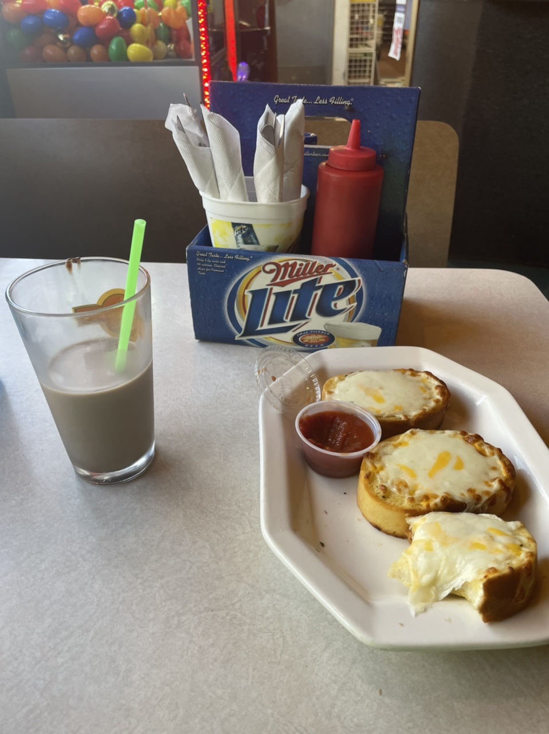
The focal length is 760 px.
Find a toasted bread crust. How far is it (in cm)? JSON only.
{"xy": [408, 506], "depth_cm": 48.4}
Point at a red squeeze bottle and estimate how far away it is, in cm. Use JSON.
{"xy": [347, 200], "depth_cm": 63.3}
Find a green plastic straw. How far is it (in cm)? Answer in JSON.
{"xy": [130, 293], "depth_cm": 49.3}
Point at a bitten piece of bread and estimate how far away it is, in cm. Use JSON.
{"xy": [469, 562], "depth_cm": 43.4}
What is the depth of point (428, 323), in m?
0.733
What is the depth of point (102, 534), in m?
0.498
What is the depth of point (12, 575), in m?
0.471
